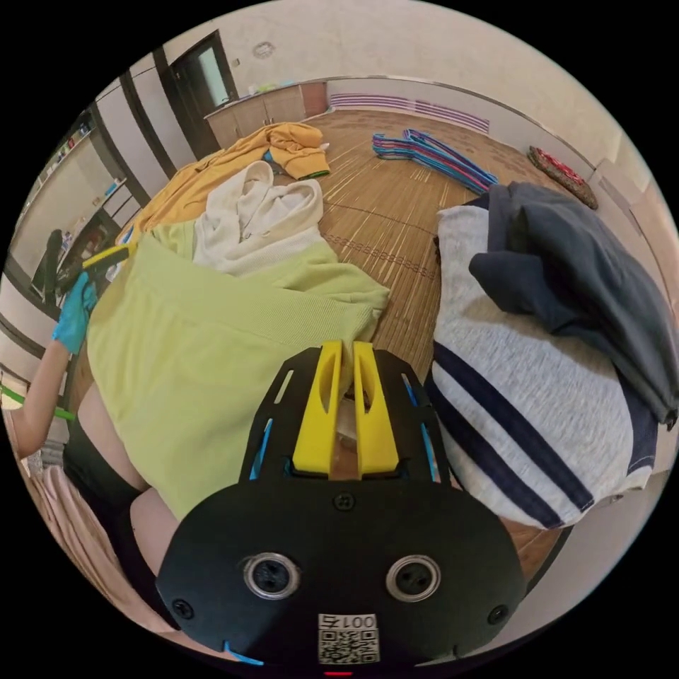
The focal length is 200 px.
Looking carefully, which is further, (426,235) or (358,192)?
(358,192)

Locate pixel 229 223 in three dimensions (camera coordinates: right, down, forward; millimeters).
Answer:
(-199, -215, 280)

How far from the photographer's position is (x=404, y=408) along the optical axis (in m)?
0.076

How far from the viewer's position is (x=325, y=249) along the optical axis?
0.799 ft

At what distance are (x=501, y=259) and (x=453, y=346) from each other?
64 mm

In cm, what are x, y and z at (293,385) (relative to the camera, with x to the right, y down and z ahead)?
(-2.2, 1.8, 8.6)

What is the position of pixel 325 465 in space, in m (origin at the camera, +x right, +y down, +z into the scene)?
(-0.006, 0.040, 0.058)

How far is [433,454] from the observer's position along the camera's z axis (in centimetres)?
6.0

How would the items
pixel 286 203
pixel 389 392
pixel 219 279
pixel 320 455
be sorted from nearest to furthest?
pixel 320 455, pixel 389 392, pixel 219 279, pixel 286 203

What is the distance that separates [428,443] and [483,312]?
9.8 cm

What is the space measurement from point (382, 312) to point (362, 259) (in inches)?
3.57

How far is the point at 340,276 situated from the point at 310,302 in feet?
0.178

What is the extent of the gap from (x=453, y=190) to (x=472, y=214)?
0.311 m

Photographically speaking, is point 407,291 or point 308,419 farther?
point 407,291

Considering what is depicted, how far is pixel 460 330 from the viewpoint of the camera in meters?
0.123

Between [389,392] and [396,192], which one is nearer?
[389,392]

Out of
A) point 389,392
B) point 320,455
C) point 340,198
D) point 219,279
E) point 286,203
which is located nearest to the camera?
point 320,455

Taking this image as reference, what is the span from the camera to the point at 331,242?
11.25 inches

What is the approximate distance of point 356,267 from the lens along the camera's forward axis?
0.232 meters

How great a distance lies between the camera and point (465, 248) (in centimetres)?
15.6

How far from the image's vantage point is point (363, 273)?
0.230 meters

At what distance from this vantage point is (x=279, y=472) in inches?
2.16

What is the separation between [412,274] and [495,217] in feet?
0.455
